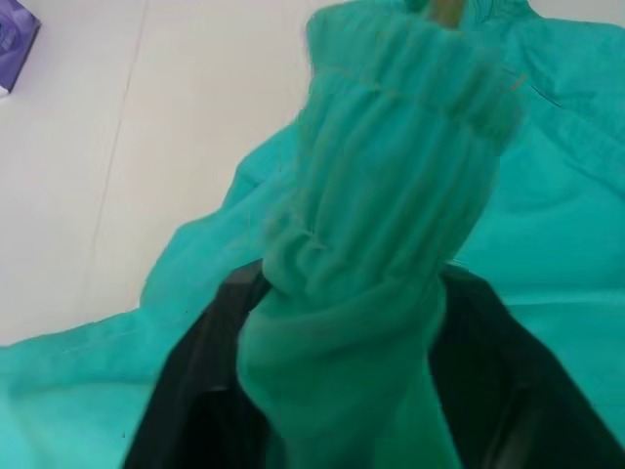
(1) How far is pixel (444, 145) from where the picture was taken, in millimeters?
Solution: 61 mm
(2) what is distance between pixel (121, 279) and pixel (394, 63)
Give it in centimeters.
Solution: 23.5 cm
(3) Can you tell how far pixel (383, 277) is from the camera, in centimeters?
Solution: 6.2 cm
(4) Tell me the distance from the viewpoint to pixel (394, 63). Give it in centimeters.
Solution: 6.1 cm
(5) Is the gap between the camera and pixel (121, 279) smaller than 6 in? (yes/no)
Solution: no
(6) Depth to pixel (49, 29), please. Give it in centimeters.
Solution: 46.4 cm
